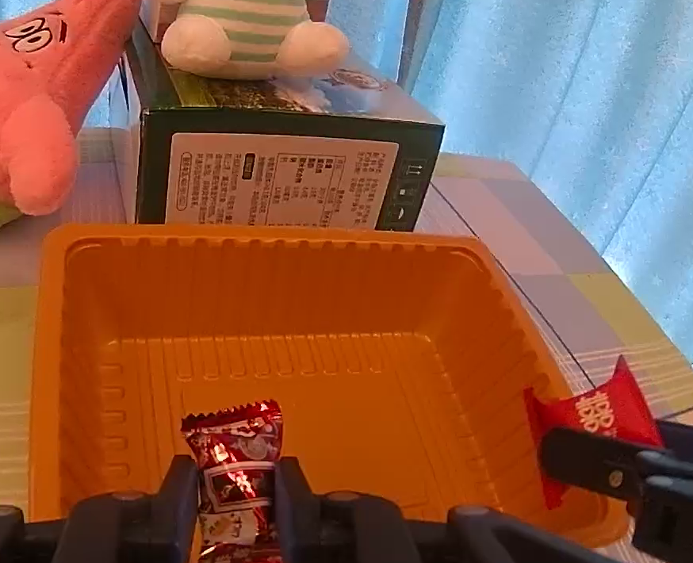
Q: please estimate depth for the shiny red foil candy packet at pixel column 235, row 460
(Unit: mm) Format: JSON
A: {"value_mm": 140}
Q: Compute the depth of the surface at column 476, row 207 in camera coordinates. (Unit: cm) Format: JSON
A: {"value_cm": 59.8}
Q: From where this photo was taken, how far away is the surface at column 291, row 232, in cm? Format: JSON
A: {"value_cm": 33.6}
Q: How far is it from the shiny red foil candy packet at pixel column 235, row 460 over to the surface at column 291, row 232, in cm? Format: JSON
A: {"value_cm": 20.9}
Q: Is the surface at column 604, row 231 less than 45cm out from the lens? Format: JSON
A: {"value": false}
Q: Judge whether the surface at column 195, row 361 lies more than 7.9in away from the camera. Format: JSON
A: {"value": true}
